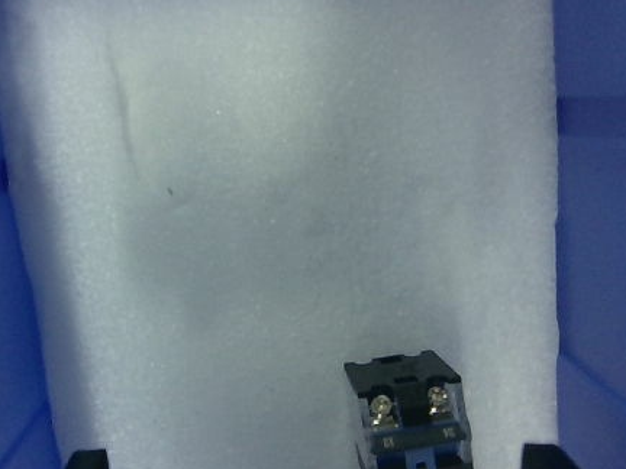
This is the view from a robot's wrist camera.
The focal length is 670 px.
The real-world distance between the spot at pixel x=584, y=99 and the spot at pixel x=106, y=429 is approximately 7 inches.
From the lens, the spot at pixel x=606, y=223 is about 8 inches away.
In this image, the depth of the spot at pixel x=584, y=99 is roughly 8 inches.
